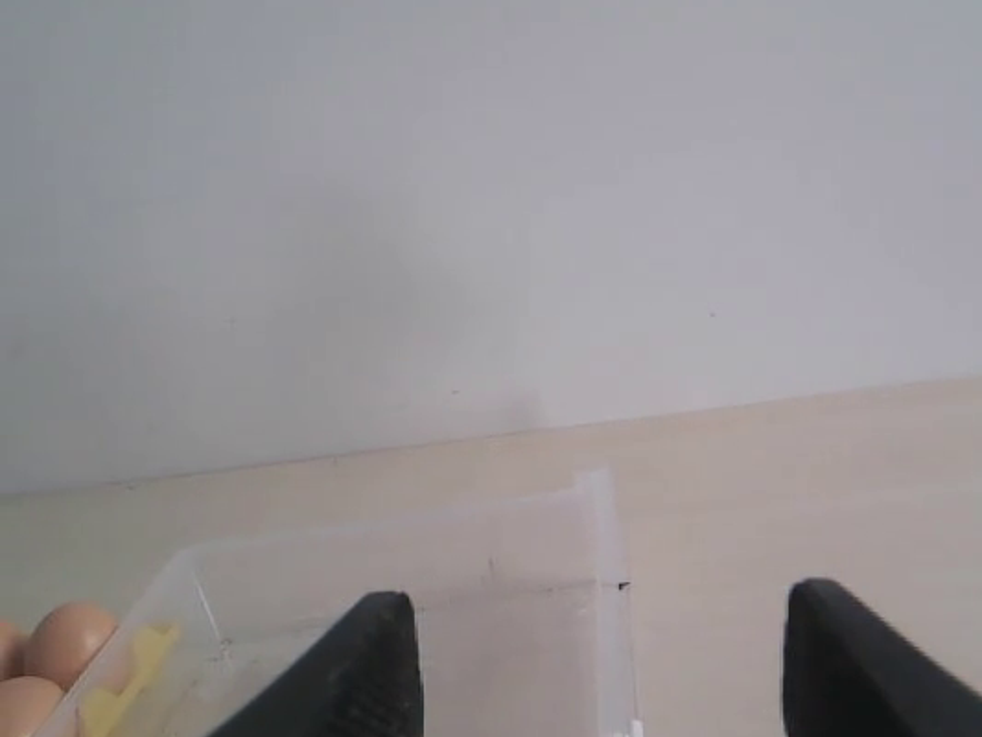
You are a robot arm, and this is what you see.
The forward distance from the fingertips along the tool axis to the brown egg at pixel (30,701) is 216mm.
The side offset from the fingertips to the brown egg at pixel (30,701) works out to 231mm left.
To be aimed dead at the brown egg at pixel (30,701), I should move in my camera view down.
